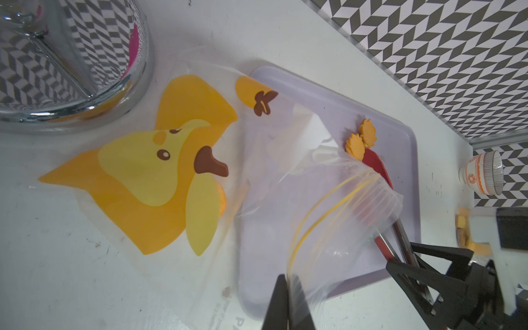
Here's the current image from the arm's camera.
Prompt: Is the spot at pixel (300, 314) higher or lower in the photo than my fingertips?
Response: lower

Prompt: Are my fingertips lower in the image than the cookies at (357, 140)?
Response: yes

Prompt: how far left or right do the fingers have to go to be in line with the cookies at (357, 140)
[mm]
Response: 140 right

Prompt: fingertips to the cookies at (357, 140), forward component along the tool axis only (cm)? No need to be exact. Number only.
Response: 24

